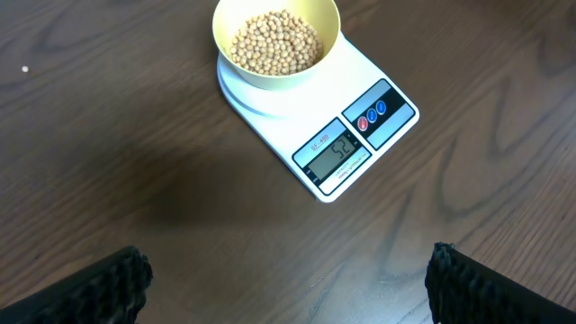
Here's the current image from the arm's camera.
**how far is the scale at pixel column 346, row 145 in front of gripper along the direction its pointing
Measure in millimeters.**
212

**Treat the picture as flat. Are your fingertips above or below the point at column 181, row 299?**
above

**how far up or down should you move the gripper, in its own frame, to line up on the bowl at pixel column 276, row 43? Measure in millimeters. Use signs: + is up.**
50

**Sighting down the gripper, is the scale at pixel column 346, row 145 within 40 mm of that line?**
nope

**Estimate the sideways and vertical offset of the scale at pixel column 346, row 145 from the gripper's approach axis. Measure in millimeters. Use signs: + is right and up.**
59, -46

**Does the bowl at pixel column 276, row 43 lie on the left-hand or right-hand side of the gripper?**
left

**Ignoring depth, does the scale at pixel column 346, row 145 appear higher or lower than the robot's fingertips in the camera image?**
higher

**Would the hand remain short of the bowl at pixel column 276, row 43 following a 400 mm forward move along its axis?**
nope

